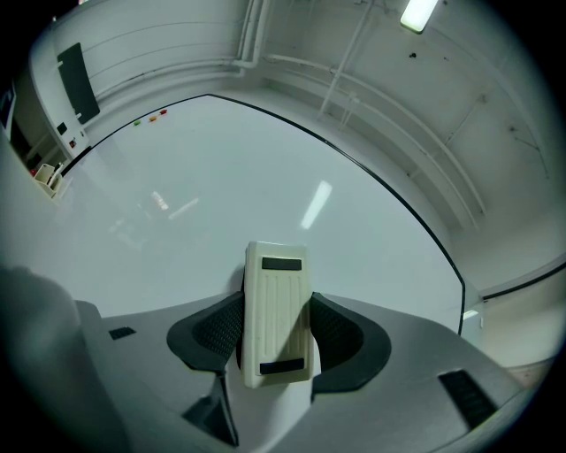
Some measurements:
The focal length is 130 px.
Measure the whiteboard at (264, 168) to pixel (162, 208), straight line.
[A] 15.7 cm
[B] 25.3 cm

A

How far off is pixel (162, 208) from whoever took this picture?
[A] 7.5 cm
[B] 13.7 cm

B

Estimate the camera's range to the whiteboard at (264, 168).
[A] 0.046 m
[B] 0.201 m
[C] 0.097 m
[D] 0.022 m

B

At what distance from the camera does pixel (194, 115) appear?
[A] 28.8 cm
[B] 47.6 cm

A

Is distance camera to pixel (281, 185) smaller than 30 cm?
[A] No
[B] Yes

B

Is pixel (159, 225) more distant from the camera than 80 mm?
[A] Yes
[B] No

A

